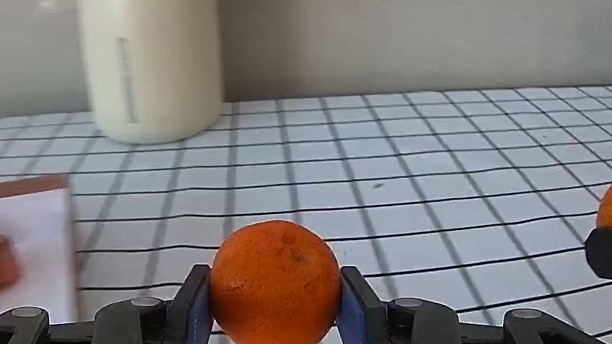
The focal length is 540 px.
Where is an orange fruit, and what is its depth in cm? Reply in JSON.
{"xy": [274, 287], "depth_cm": 12.9}
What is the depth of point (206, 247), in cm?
35.1
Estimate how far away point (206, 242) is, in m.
0.356
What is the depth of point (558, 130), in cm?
49.8
